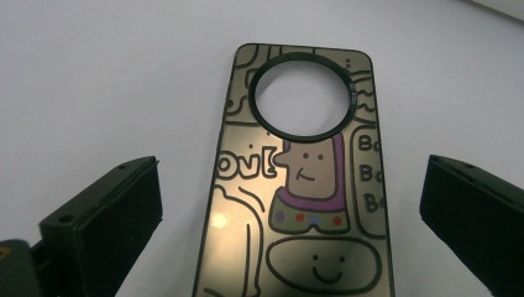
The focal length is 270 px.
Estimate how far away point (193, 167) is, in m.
0.137
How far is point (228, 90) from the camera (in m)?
0.144
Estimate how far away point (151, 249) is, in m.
0.121
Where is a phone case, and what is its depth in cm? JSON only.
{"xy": [295, 238], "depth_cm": 11.2}
